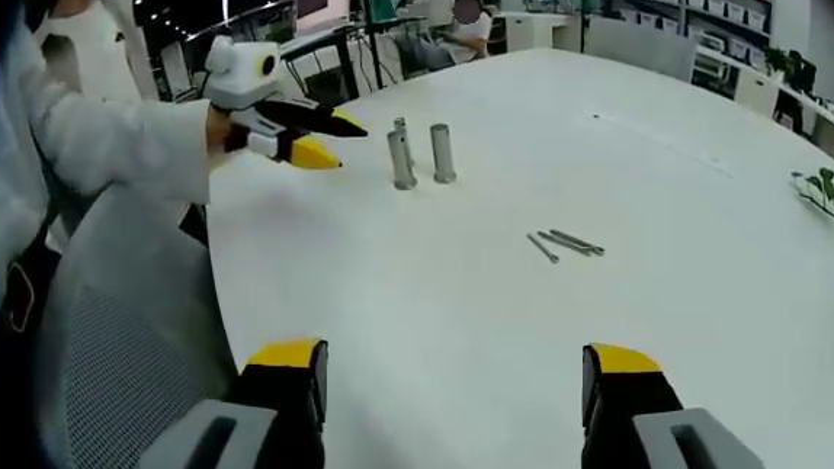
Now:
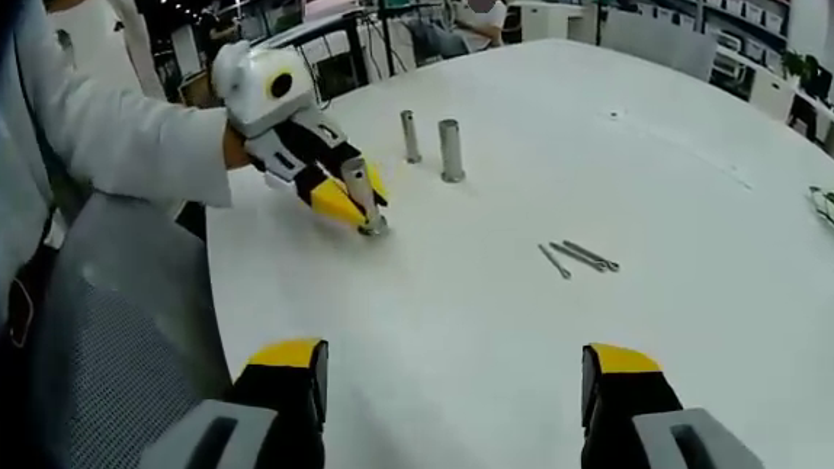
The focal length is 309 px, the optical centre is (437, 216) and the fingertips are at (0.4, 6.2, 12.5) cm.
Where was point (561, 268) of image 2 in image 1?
[550, 254]
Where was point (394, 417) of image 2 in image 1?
[390, 416]
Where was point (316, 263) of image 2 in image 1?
[313, 262]
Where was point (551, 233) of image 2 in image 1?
[539, 223]
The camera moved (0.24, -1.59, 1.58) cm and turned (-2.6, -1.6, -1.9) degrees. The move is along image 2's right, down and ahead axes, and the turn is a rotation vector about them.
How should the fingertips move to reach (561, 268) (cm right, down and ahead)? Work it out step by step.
Match in image 1: (550, 254)
Lens distortion: too large to triangulate
Depth ≈ 22.5 cm
Right of the camera ≈ 9.7 cm
Down from the camera ≈ 4.1 cm
Offset = (right, down, depth) - fingertips = (9.7, 4.1, 22.5) - (0.4, 6.2, 12.5) = (9.3, -2.1, 10.0) cm
Between the fingers? no
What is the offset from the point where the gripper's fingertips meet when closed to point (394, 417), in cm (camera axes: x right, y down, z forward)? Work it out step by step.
Match in image 1: (390, 416)
Lens distortion: too large to triangulate
Depth ≈ 15.6 cm
Right of the camera ≈ -2.6 cm
Down from the camera ≈ 12.2 cm
Offset = (right, down, depth) - fingertips = (-2.6, 12.2, 15.6) - (0.4, 6.2, 12.5) = (-3.0, 6.0, 3.1) cm
Between the fingers? no
